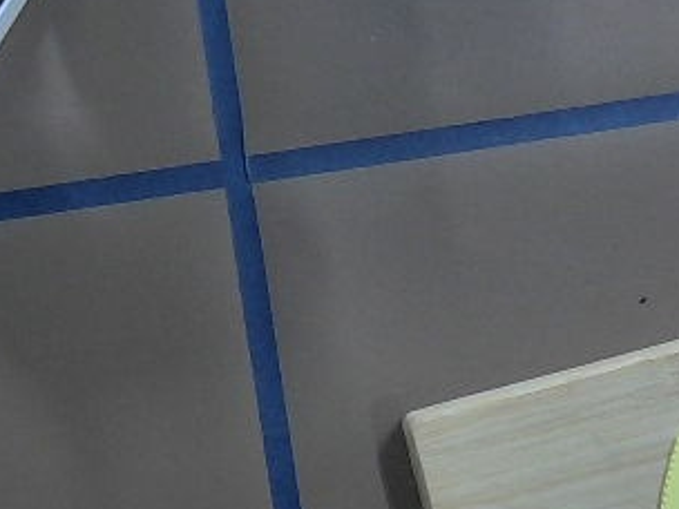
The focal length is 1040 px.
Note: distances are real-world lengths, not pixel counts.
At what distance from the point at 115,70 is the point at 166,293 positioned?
8.0 cm

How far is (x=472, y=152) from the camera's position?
372 mm

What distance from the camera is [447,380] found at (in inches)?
14.44

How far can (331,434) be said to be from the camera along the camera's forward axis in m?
0.363

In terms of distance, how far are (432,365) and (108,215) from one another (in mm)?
125

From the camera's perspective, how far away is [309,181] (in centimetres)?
36.8

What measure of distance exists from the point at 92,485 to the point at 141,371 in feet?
0.142

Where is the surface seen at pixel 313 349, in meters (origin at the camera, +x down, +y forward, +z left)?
(0.034, 0.364, 0.009)

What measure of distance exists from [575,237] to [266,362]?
11.8cm

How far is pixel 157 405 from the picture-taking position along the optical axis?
360 millimetres

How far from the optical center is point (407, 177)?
0.370 metres

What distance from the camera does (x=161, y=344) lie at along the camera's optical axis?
361mm

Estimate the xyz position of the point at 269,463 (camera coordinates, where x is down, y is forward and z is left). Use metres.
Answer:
(0.073, 0.361, 0.025)

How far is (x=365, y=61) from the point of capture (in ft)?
1.219

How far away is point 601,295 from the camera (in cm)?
37.2

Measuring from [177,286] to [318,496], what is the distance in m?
0.089

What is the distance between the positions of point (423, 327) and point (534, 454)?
0.058 meters

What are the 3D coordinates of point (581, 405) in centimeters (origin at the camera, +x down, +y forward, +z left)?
(5.2, 35.7, -8.3)
